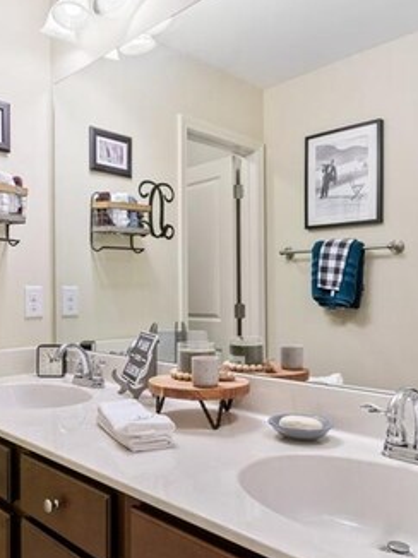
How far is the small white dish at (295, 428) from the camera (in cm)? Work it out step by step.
Opposite edges: (268, 423), (330, 428)
Actual size ≈ 13.2 cm
Size in the image = √((330 - 268)² + (428 - 423)²) = 62 px
Focal length ≈ 490 px
Depth = focal length · actual size / size in the image = 490 · 13.2 / 62 = 104.3 cm
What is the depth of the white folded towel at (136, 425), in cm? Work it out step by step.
Opposite edges: (97, 406), (172, 444)
Actual size ≈ 17.5 cm
Size in the image = √((172 - 97)² + (444 - 406)²) = 84 px
Depth = focal length · actual size / size in the image = 490 · 17.5 / 84 = 102.1 cm
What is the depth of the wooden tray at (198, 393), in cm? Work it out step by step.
Opposite edges: (148, 386), (250, 389)
Actual size ≈ 25.0 cm
Size in the image = √((250 - 148)² + (389 - 386)²) = 102 px
Depth = focal length · actual size / size in the image = 490 · 25.0 / 102 = 120.1 cm
